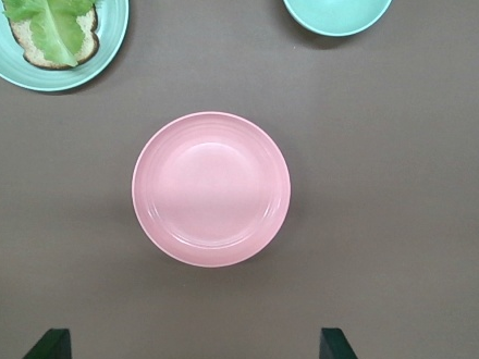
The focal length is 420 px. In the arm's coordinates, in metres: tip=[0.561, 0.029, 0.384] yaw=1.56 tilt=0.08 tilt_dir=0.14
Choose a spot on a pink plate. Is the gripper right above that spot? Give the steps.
Pink plate: at (211, 178)
Going straight down, the gripper lands at: (211, 175)
Error right in the image ≈ 0.000 m
Error up in the image ≈ -0.004 m
Image right, in the arm's axes = (cos(yaw), sin(yaw)) = (cos(1.56), sin(1.56)) = (0.011, 1.000)
Image up, in the arm's axes = (-sin(yaw), cos(yaw)) = (-1.000, 0.011)
Move = error right · image right + error up · image up = 0.000 · (0.011, 1.000) + (-0.004) · (-1.000, 0.011) = (0.004, 0.000) m
Goal = tip + move = (0.561, 0.029) + (0.004, 0.000) = (0.565, 0.029) m
Distance to move = √(0.004² + 0.000²) = 0.004 m
Lined up (within 0.02 m)? 0.004 < 0.02, so yes
